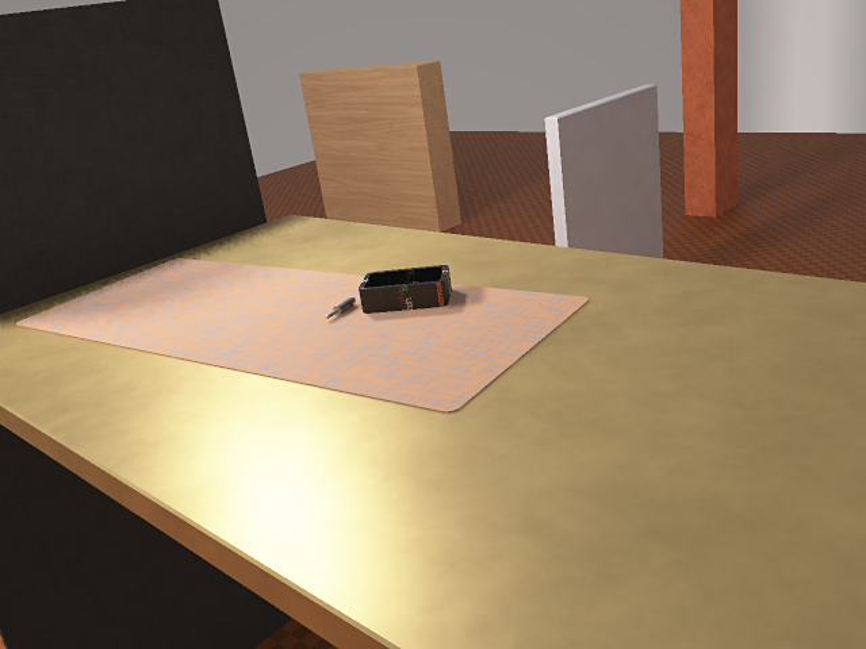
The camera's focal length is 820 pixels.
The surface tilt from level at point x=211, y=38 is 90°.
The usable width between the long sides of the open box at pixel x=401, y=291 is 4 cm.
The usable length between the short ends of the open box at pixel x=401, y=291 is 8 cm.
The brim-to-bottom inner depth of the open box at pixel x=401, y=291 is 2 cm.
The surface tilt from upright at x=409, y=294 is 0°.
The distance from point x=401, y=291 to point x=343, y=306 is 6 cm.
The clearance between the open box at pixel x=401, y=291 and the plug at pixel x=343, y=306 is 1 cm.
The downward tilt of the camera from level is 22°.
